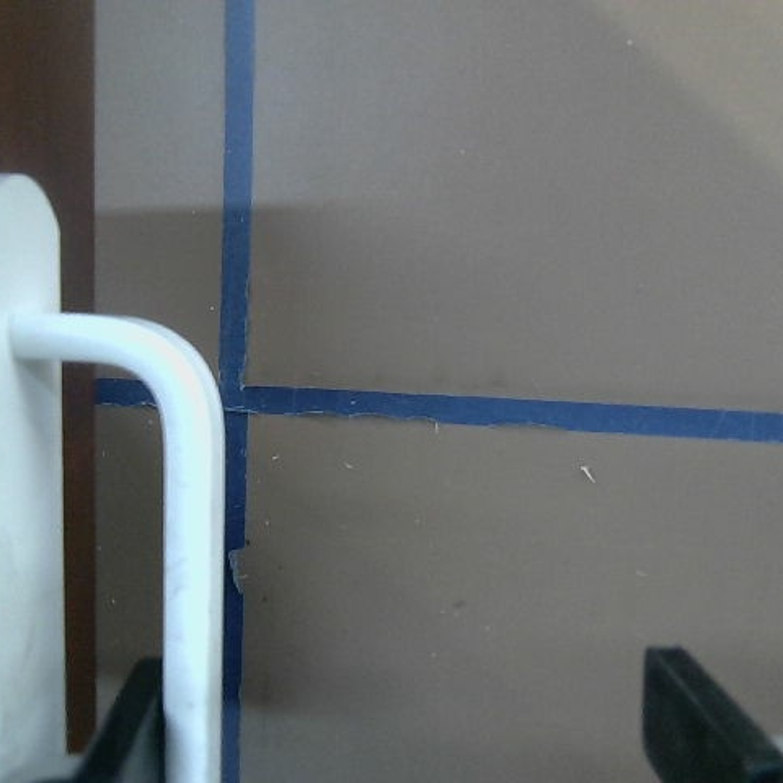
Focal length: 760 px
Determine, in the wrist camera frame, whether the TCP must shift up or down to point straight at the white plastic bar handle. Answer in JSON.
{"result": "up"}

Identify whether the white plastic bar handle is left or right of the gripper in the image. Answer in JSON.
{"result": "left"}

